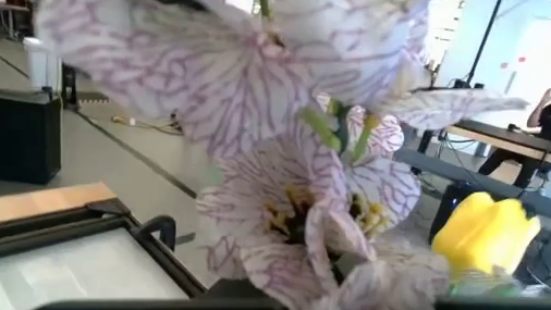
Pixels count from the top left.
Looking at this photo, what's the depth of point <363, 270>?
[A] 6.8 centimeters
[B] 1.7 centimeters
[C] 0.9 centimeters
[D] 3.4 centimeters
A
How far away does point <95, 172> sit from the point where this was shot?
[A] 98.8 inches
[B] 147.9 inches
A
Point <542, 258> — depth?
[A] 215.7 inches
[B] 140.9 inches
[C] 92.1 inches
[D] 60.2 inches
C
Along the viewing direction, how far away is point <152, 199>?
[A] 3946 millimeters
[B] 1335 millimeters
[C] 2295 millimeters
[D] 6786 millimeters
C
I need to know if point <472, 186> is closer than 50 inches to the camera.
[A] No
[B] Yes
A
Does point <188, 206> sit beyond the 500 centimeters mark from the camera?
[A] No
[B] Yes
A
